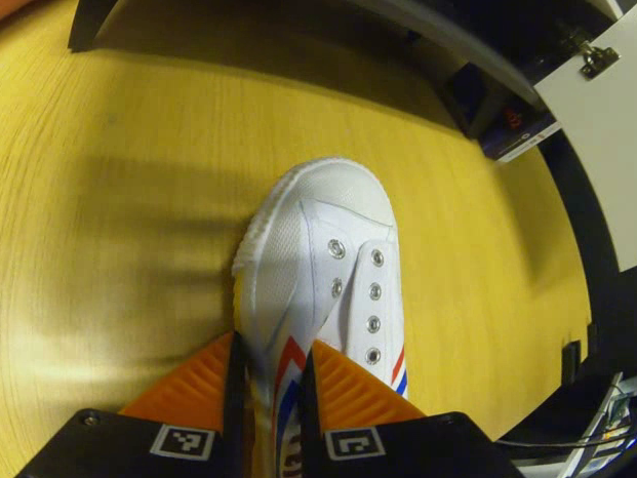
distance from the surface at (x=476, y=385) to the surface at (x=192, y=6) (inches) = 21.1
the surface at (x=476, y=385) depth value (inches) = 10.2
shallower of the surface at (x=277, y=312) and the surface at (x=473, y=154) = surface at (x=277, y=312)
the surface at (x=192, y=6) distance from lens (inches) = 10.1
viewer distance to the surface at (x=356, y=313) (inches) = 6.2
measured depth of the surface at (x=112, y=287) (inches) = 6.1
